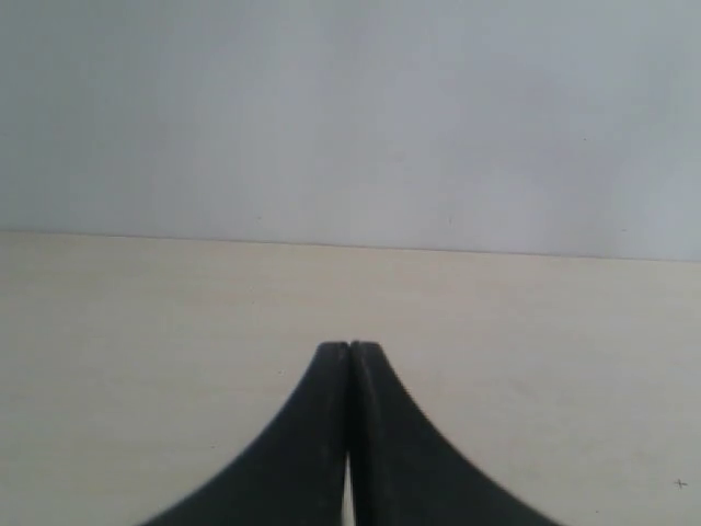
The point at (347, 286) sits 63.1cm from the camera.
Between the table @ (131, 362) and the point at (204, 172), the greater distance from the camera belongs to the point at (204, 172).
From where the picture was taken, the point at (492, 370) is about 50.5cm away.
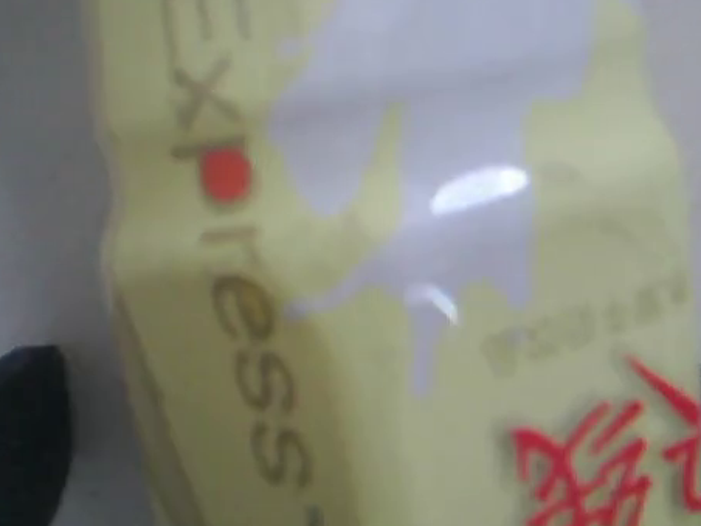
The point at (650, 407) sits 7.0cm from the camera.
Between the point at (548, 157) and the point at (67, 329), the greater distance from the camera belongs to the point at (67, 329).
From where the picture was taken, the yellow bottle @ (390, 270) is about 6.0cm away.
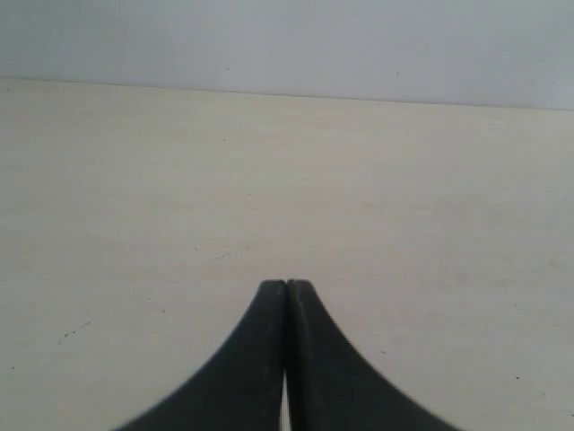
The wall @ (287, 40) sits 63.9cm from the camera.
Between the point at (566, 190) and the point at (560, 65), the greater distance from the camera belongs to the point at (560, 65).
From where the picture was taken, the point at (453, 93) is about 69.7cm away.
